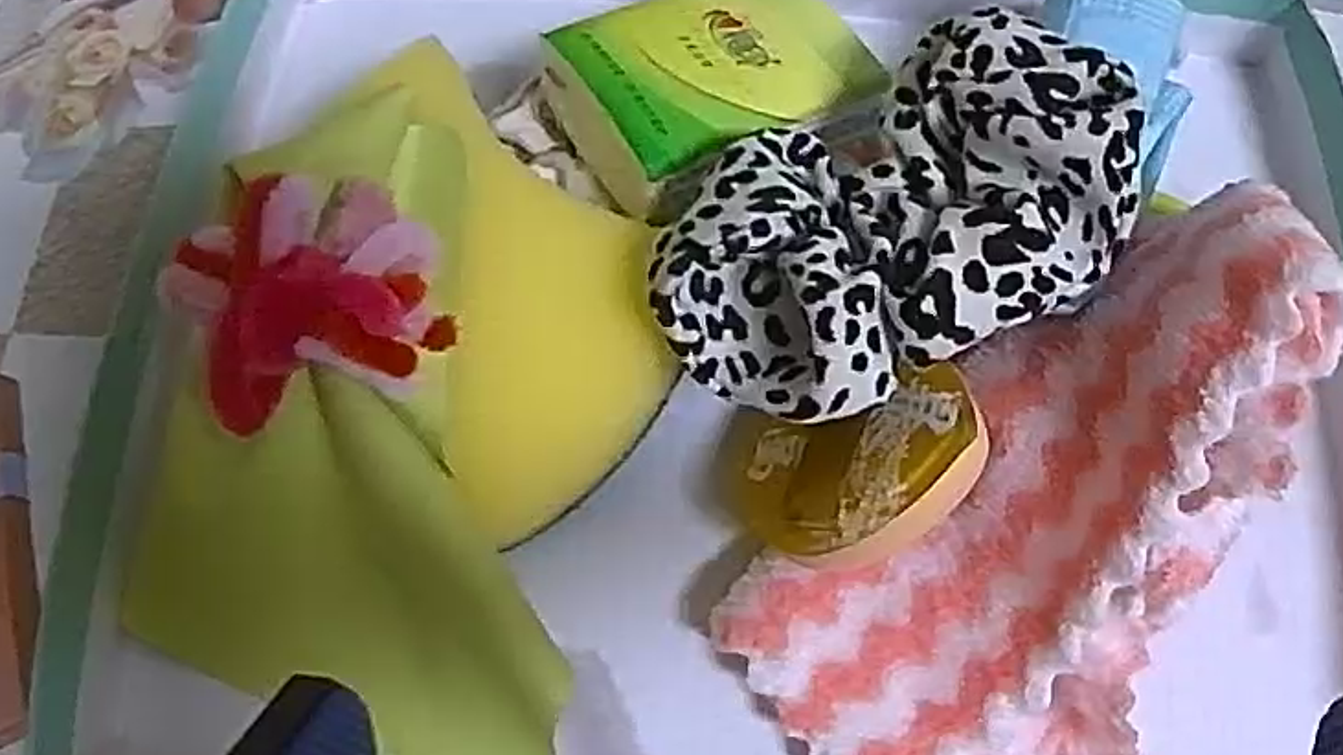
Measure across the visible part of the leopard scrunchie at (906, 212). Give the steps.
True size ~ 9.7 cm
Opposite edges: (676, 358), (1139, 89)
Size in pixels = sqrt((1139 - 676)**2 + (358 - 89)**2) = 535 px
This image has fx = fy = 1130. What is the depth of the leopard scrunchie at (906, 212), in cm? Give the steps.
Depth = focal length * true size / size in pixels = 1130 * 9.7 / 535 = 20.5 cm
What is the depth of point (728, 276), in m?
0.204
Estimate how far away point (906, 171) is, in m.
0.216
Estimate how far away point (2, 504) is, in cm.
22.2
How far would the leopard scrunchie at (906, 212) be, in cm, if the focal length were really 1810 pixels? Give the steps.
Depth = focal length * true size / size in pixels = 1810 * 9.7 / 535 = 32.8 cm
